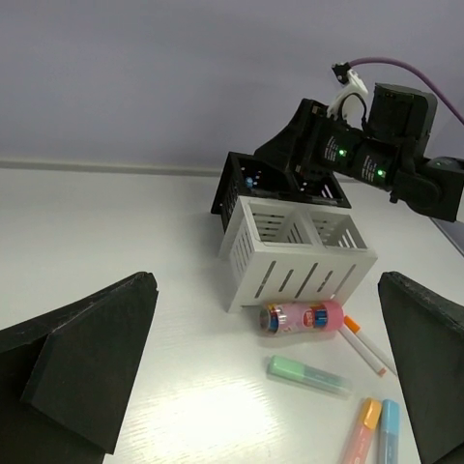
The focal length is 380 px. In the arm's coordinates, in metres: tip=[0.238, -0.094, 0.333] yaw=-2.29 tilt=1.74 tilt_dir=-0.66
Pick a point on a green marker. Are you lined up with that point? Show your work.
Green marker: pixel (283, 367)
Where the gripper would land if lowered vertically: below the image
Error right in the image ≈ 0.121 m
Error up in the image ≈ 0.156 m
Image right, in the arm's axes = (cos(yaw), sin(yaw)) = (cos(-2.29), sin(-2.29)) = (-0.659, -0.752)
Image up, in the arm's axes = (-sin(yaw), cos(yaw)) = (0.752, -0.659)
Move = error right × image right + error up × image up = 0.121 × (-0.659, -0.752) + 0.156 × (0.752, -0.659) = (0.038, -0.194) m
Goal = tip + move = (0.238, -0.094) + (0.038, -0.194) = (0.276, -0.288) m
Distance to move = √(0.038² + (-0.194)²) = 0.198 m
Lined up (within 0.02 m)? 0.198 ≥ 0.02, so no
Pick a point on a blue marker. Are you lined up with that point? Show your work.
Blue marker: pixel (391, 411)
Where the gripper would land if lowered vertically: below the image
Error right in the image ≈ 0.272 m
Error up in the image ≈ 0.123 m
Image right, in the arm's axes = (cos(yaw), sin(yaw)) = (cos(-2.29), sin(-2.29)) = (-0.659, -0.752)
Image up, in the arm's axes = (-sin(yaw), cos(yaw)) = (0.752, -0.659)
Move = error right × image right + error up × image up = 0.272 × (-0.659, -0.752) + 0.123 × (0.752, -0.659) = (-0.087, -0.286) m
Goal = tip + move = (0.238, -0.094) + (-0.087, -0.286) = (0.151, -0.380) m
Distance to move = √((-0.087)² + (-0.286)²) = 0.299 m
Lined up (within 0.02 m)? 0.299 ≥ 0.02, so no
